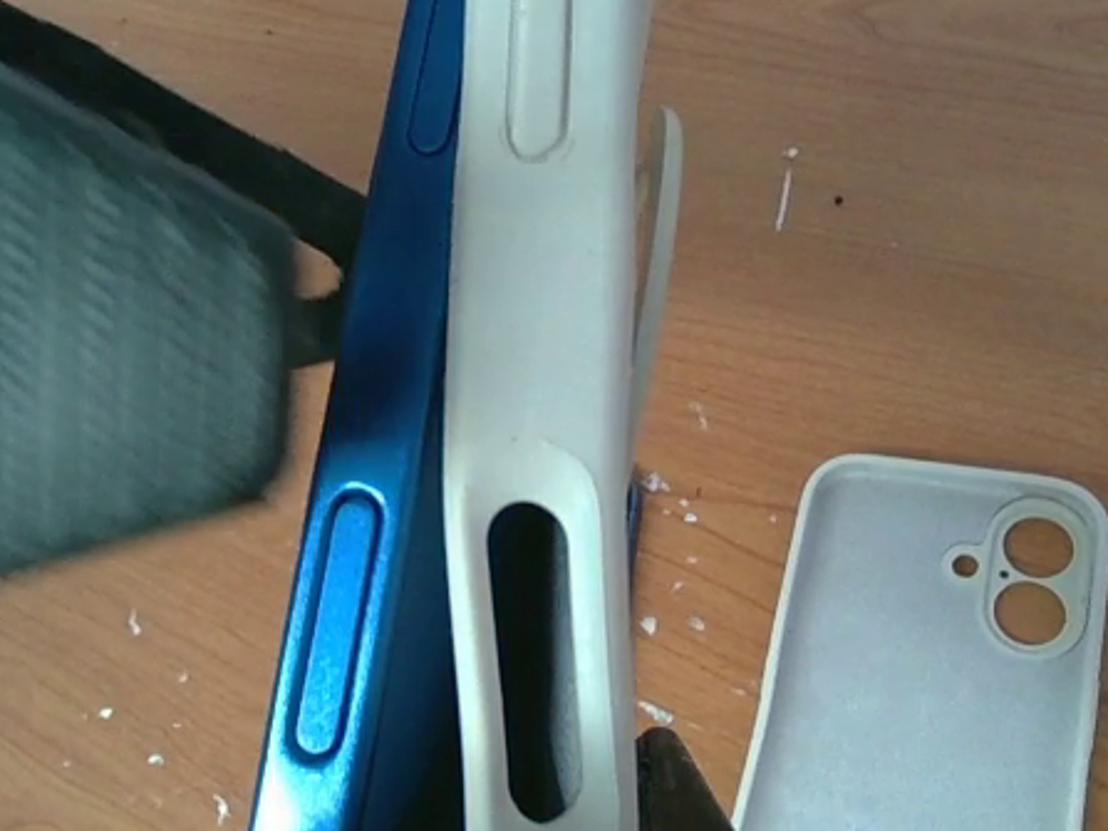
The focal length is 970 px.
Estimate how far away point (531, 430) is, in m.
0.061
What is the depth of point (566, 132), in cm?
6.3
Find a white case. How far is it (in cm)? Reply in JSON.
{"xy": [913, 790], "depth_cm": 23.3}
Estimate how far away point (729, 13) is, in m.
0.363
